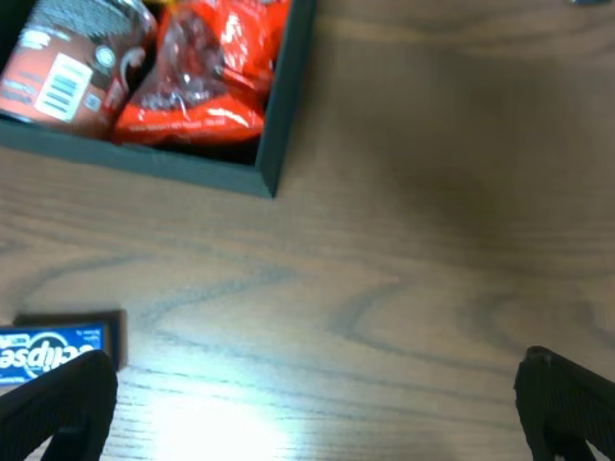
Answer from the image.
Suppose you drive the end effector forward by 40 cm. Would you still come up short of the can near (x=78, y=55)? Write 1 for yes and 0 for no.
0
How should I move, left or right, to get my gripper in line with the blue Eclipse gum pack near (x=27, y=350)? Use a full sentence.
To grasp the blue Eclipse gum pack near (x=27, y=350), the jaws have to slide left.
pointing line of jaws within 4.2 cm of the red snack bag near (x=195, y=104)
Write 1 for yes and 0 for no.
0
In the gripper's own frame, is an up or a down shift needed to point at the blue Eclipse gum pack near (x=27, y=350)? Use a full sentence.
To aim directly at the blue Eclipse gum pack near (x=27, y=350), the end effector must shift, in its own frame, down.
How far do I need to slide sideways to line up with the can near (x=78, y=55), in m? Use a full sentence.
For the fingers to line up with the can near (x=78, y=55), the hand should shift 0.138 m to the left.
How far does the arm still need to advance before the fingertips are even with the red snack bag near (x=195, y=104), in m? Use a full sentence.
Only counting the approach direction, the red snack bag near (x=195, y=104) is forward of the fingertip plane by 0.190 m.
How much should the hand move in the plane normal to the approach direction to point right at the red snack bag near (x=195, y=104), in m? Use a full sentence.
The alignment correction needed for the red snack bag near (x=195, y=104) in gripper coordinates is 0.073 m to the left and 0.035 m up.
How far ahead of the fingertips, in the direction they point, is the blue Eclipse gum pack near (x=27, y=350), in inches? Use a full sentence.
In the gripper's forward direction, the gap from the tips to the blue Eclipse gum pack near (x=27, y=350) measures 5.4 in.
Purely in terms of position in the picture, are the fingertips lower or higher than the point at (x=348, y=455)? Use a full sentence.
The fingertips are higher in the picture.
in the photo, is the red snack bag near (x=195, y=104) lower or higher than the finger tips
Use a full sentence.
The red snack bag near (x=195, y=104) is higher in the photo.
